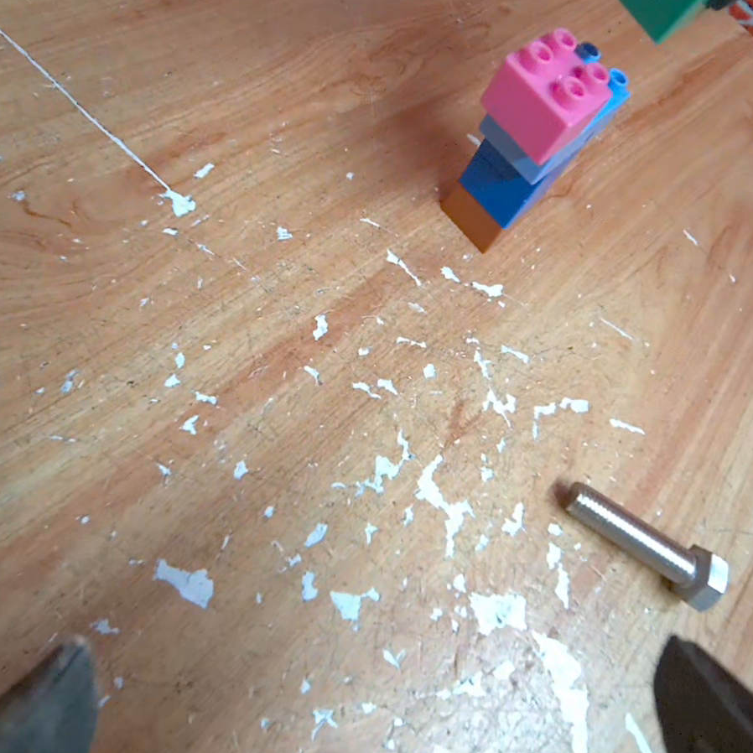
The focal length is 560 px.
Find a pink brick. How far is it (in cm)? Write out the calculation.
Pixel: (547, 91)
Edges: (510, 55), (583, 129)
Size in pixels = √((583 - 510)² + (129 - 55)²) = 104 px
Actual size ≈ 3.9 cm
Depth = focal length × actual size / size in pixels = 560 × 3.9 / 104 = 21.0 cm
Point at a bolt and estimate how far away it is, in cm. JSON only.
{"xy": [698, 570], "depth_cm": 22.4}
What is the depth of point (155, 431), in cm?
19.4
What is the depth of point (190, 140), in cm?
25.2
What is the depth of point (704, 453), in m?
0.28
